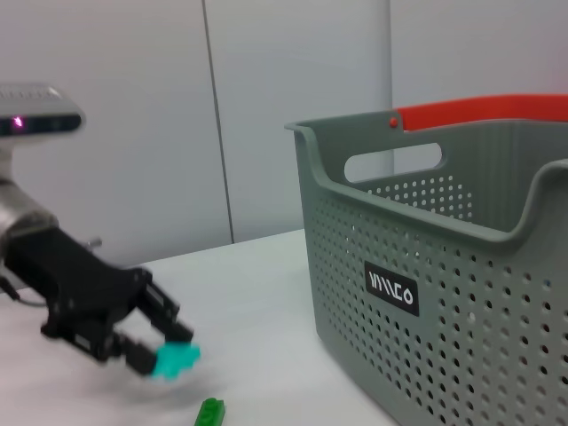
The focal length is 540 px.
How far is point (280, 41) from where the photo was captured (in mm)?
789

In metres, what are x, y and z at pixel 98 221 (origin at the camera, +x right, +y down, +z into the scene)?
(-0.271, 0.007, 0.769)

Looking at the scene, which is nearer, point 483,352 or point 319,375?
point 483,352

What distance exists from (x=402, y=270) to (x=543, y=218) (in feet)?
0.35

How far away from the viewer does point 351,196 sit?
0.34 metres

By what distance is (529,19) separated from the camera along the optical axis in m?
0.71

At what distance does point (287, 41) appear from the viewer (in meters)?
0.79

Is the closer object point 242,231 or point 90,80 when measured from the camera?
point 90,80

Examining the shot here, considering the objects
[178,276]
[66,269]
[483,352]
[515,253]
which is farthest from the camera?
[178,276]

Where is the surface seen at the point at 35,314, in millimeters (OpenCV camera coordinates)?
(-281, 109, 602)

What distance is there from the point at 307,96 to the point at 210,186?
202 mm

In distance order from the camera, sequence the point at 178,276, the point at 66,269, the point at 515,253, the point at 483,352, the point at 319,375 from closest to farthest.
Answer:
the point at 515,253
the point at 483,352
the point at 66,269
the point at 319,375
the point at 178,276

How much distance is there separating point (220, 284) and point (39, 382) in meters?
0.23

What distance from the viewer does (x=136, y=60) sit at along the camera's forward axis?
0.74 metres

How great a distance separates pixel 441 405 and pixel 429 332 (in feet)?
0.14

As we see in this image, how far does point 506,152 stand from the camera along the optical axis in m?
0.53

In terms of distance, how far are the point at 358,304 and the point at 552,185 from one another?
7.54 inches

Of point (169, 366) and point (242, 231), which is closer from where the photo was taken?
point (169, 366)

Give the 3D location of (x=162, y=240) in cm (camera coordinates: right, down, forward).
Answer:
(-18.9, 3.7, 80.7)

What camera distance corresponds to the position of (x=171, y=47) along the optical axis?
2.449 feet

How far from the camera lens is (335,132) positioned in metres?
0.48

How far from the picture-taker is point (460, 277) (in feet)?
0.89

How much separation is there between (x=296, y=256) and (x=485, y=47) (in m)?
0.37
